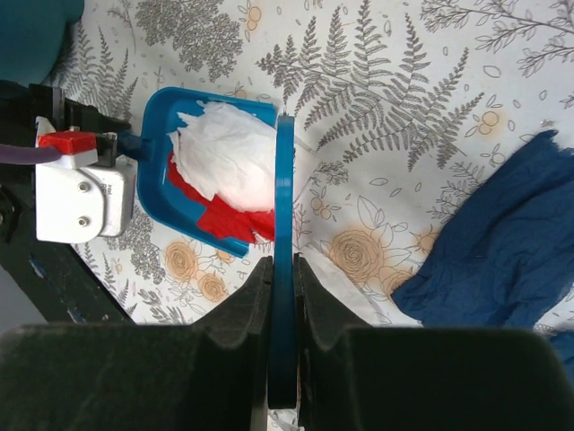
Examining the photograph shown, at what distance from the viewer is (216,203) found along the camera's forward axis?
0.301 m

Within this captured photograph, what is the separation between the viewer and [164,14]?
0.980 ft

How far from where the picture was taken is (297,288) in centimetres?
10.9

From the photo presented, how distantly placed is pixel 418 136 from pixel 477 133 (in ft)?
0.112

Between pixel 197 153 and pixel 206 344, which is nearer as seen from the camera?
pixel 206 344

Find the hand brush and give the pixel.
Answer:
[285,180]

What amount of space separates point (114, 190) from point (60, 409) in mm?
184

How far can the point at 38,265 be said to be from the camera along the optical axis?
1.493 ft

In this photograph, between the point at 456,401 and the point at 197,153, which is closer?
the point at 456,401

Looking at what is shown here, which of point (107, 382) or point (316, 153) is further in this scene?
point (316, 153)

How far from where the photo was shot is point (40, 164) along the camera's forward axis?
6.71 inches

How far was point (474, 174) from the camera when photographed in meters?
0.217

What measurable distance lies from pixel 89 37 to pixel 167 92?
0.133 metres

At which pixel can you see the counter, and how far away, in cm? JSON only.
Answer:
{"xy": [404, 81], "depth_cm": 22.6}

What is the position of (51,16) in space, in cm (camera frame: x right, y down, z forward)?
(-21.6, -18.6, 31.9)

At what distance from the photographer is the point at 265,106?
10.51 inches

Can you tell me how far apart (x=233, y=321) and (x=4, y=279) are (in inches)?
22.61

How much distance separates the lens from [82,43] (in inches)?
13.68

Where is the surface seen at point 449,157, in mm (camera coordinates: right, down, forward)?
(103, -39, 222)
